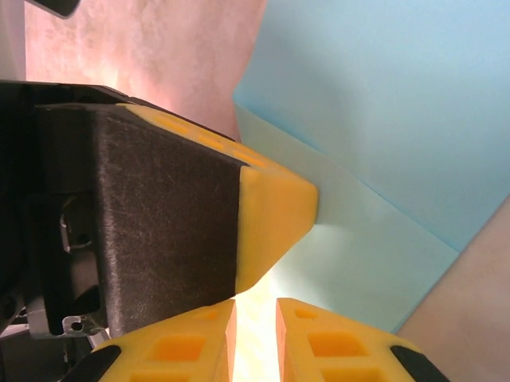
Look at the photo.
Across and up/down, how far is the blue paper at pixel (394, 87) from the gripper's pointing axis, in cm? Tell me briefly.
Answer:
It's 4 centimeters to the right and 6 centimeters up.
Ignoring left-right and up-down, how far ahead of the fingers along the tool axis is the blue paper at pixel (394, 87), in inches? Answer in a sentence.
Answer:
The axial distance from the jaws to the blue paper at pixel (394, 87) is 1 inch.
